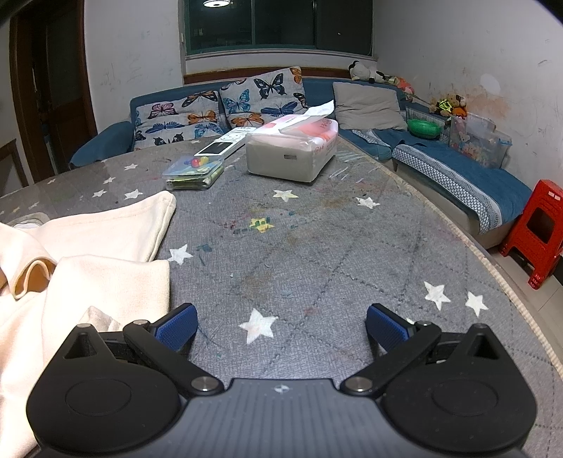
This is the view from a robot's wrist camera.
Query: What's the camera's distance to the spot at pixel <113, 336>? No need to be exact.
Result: Its depth is about 8 centimetres.
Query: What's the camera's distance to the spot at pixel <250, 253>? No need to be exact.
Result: Its depth is about 20 centimetres.
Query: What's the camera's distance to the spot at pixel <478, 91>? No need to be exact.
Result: Its depth is about 129 centimetres.
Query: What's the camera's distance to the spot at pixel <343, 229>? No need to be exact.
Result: Its depth is about 23 centimetres.
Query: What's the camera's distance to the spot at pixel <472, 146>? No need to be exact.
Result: Its depth is about 130 centimetres.
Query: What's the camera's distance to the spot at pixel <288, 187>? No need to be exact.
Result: Its depth is about 29 centimetres.
